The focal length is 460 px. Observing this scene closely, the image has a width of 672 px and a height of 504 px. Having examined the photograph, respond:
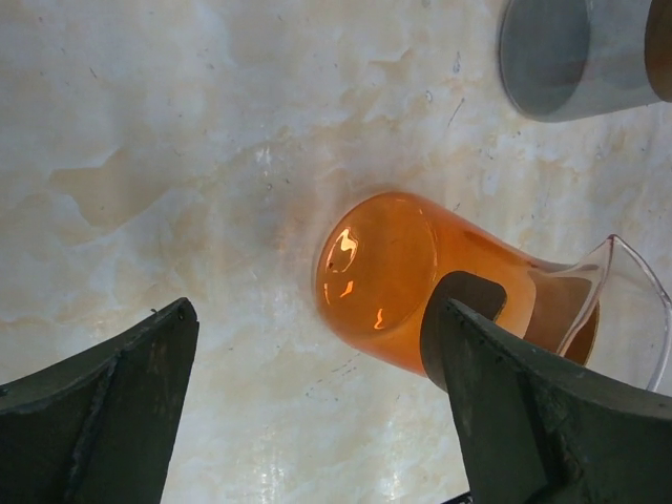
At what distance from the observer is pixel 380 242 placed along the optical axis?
0.743ft

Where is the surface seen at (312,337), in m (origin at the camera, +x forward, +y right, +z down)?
(0.247, -0.013, 0.047)

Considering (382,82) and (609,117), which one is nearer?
(382,82)

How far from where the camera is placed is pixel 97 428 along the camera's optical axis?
79mm

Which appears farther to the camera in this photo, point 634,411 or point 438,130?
point 438,130

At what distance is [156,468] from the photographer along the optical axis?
4.30 inches

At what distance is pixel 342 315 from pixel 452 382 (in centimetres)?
11.2

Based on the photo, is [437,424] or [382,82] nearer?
[382,82]

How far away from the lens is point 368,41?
0.717 feet

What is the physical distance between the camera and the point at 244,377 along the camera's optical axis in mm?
231

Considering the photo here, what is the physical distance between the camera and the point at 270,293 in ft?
0.74

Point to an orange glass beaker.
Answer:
(390, 273)

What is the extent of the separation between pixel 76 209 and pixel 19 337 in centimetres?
5.6

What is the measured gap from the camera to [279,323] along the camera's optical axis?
23.4 cm

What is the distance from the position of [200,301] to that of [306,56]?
4.82 inches

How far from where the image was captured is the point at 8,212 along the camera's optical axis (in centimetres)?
16.1

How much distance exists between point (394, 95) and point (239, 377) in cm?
16.5

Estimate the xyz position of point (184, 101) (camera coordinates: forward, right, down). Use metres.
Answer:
(0.183, -0.062, -0.062)
